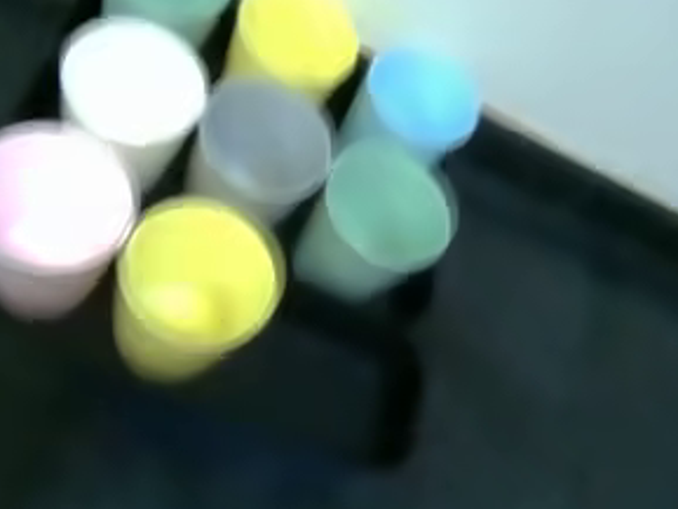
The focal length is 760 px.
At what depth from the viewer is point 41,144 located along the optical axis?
0.34m

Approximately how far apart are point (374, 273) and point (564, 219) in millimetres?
241

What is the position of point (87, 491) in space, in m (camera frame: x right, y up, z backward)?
(-0.122, -0.115, -0.361)

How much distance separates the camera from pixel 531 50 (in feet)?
1.64

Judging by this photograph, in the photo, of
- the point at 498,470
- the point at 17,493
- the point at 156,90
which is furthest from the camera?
the point at 498,470

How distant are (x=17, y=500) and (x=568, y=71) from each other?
415mm

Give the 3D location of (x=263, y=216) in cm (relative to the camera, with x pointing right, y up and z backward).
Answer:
(-4.1, 2.0, -40.5)

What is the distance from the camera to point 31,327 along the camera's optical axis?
38.2 centimetres

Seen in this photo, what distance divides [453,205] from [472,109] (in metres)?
0.09

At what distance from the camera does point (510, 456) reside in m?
0.47

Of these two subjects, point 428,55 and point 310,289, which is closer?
point 310,289

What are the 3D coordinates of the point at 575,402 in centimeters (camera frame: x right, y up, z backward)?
(15.5, -9.8, -51.5)

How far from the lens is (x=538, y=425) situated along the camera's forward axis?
0.49 meters

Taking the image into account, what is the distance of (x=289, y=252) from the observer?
0.43m

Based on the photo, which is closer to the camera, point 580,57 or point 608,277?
point 580,57

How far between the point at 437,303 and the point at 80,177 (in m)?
0.25

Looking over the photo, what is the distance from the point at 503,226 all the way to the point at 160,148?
27.9cm

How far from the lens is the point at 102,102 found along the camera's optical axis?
385 mm

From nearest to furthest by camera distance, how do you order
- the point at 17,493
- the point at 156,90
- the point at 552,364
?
1. the point at 17,493
2. the point at 156,90
3. the point at 552,364

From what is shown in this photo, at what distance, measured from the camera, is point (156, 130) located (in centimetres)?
38.6

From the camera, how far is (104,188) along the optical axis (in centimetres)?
35.4

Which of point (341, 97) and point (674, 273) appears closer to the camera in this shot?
point (341, 97)

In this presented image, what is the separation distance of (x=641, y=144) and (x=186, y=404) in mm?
362
